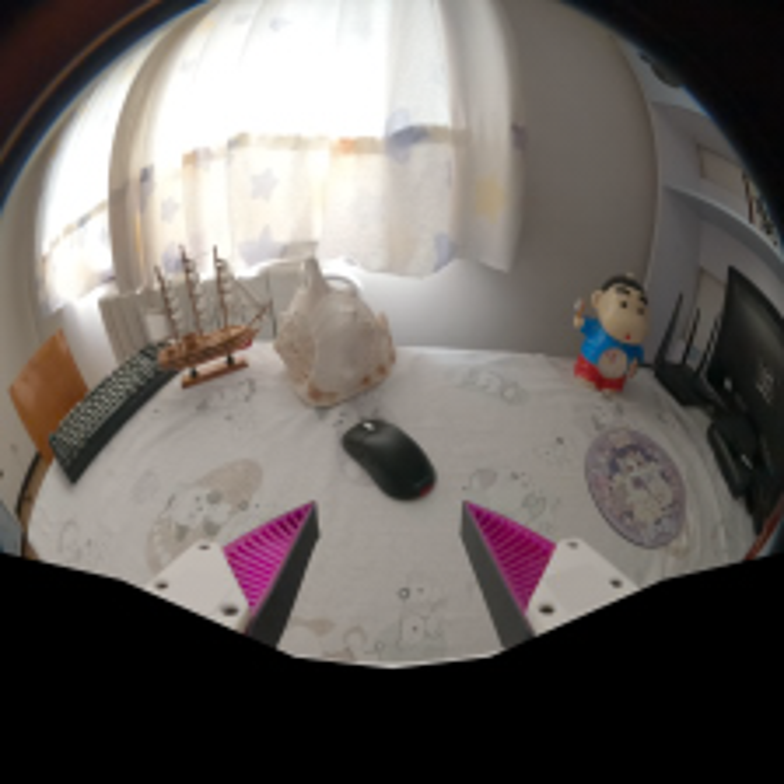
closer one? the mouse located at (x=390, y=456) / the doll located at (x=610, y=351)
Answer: It looks like the mouse is nearer.
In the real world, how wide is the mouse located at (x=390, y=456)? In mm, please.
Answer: Something like 61 millimetres.
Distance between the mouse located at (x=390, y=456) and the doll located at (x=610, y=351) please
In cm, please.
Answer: Best guess: 43.5 centimetres.
